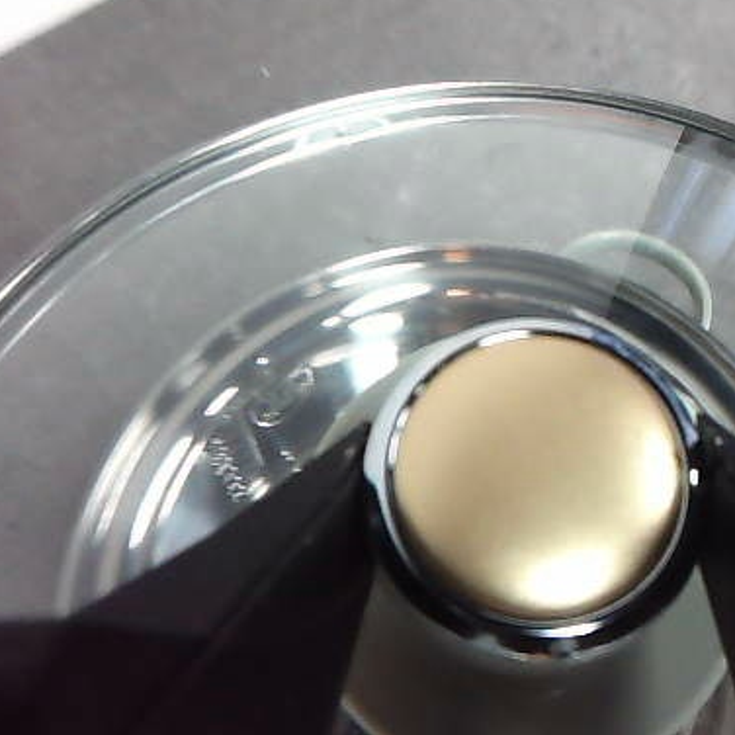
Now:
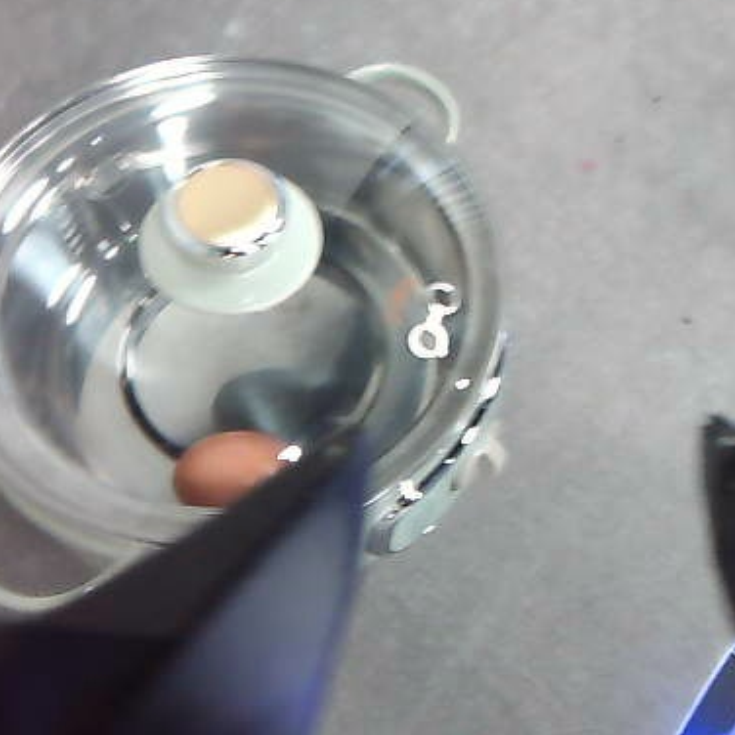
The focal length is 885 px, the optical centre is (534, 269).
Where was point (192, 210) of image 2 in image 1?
[411, 471]
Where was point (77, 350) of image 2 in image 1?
hidden
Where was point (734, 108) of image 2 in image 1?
out of view
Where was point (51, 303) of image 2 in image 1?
hidden
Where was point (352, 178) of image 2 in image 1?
hidden
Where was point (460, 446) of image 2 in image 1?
out of view
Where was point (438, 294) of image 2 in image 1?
hidden
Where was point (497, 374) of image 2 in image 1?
out of view
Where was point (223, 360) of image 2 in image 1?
hidden
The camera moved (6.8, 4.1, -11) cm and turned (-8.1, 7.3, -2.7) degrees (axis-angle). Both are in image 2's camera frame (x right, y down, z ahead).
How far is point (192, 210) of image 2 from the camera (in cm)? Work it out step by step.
Same point in image 1: (411, 471)
Lens distortion: small
With the camera's turn undone = (411, 471) rotated by (8.1, -7.3, 2.7) degrees = (291, 337)
Parallax in y = 337 − 210 = 127 px
Pixels from centre = 337 − 269 = 68 px
Depth = (focal length × move down − pixels from centre × move ahead) / parallax = (885 × 4.1 − 68 × (-11)) / 127 = (3628.5 − (-748)) / 127 = 4376.5 / 127 = 34.5 cm
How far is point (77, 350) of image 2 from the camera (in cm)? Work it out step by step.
Same point in image 1: hidden, so can't triangulate
Depth by eye ≈ 45.2 cm
